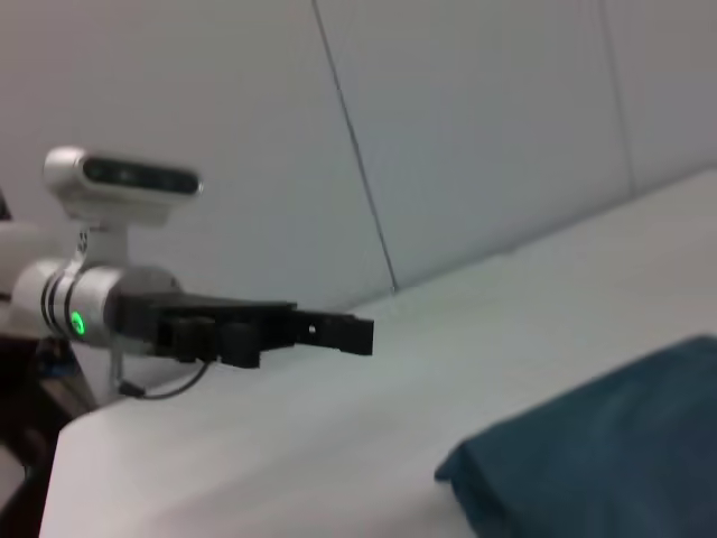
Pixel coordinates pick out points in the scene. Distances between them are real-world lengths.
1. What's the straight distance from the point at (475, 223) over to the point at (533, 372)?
36.6cm.
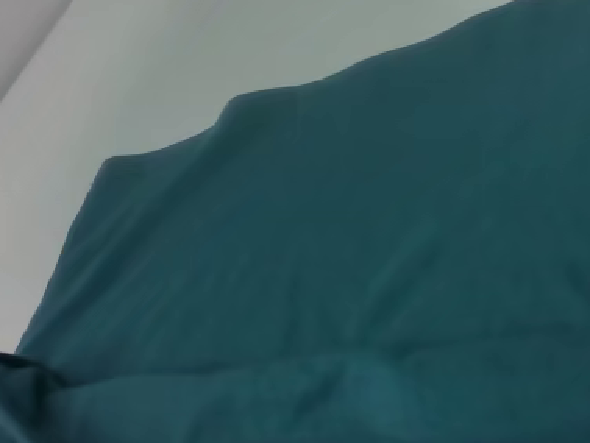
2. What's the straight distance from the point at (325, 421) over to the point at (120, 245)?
27.1cm.
